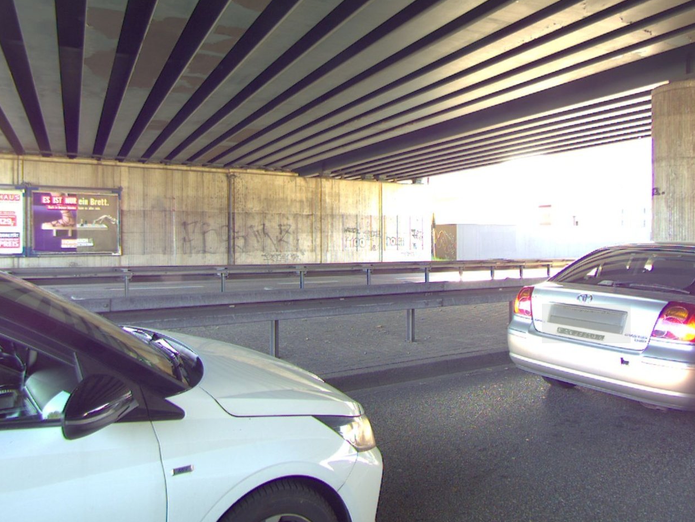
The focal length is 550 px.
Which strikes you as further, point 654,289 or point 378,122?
point 378,122

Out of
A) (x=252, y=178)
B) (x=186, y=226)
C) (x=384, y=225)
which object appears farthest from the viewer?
(x=384, y=225)

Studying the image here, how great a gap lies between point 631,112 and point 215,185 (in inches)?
696

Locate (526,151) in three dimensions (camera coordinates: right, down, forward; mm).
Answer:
(8512, -5045, 27006)

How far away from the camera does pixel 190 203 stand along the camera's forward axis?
25.8 m

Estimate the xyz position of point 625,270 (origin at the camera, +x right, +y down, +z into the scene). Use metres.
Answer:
(2.23, 0.07, 4.68)

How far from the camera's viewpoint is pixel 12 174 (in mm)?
21269

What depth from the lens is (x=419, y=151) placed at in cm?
2611

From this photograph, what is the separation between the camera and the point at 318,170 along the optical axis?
1218 inches

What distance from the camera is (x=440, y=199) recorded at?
126 ft

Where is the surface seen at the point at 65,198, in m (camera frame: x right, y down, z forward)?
(-12.17, -2.58, 22.46)

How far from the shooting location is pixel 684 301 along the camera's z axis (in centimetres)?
423

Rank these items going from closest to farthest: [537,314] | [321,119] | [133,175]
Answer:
[537,314]
[321,119]
[133,175]

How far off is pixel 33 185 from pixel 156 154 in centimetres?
552

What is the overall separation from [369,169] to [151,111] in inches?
687

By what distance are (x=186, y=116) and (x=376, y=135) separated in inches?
296

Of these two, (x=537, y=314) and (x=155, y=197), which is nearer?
(x=537, y=314)

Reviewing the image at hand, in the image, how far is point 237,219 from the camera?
27.3m

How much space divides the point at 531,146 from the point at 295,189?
1178cm

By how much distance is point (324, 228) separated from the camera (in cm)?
3052

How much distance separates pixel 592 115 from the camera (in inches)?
718

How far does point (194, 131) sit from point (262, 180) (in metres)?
6.88

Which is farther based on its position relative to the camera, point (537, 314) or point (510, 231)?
point (510, 231)
